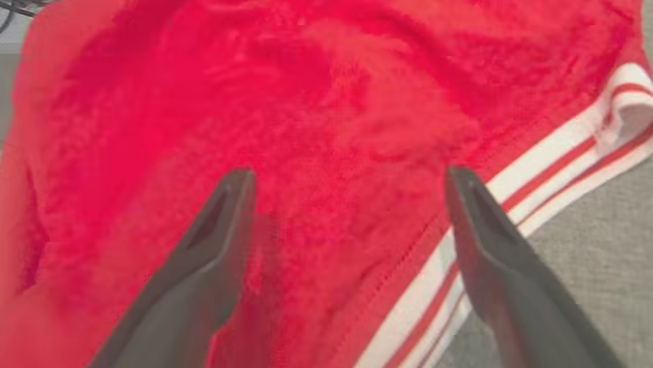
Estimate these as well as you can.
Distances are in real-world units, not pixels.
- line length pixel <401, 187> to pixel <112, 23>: 11.2 cm.
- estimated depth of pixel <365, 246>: 12.9 cm.
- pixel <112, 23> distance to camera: 16.1 cm.
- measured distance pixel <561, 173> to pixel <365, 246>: 6.4 cm.
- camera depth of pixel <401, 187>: 13.6 cm.
